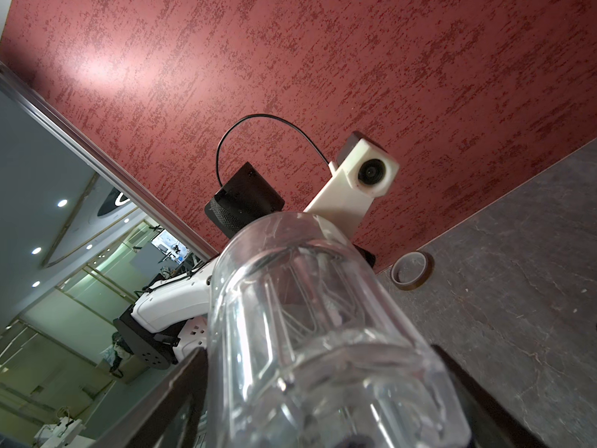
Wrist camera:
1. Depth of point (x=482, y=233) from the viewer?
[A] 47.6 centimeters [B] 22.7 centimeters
A
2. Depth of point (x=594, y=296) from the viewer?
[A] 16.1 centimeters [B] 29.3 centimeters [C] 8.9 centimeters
B
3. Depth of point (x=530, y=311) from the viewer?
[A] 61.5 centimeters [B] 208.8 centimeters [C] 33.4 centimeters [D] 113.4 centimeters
C
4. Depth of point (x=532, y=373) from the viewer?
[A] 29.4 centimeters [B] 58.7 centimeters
A
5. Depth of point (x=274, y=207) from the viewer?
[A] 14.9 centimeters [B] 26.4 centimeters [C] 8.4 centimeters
B
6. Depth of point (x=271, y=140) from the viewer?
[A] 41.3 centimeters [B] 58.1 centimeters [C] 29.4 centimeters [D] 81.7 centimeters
B
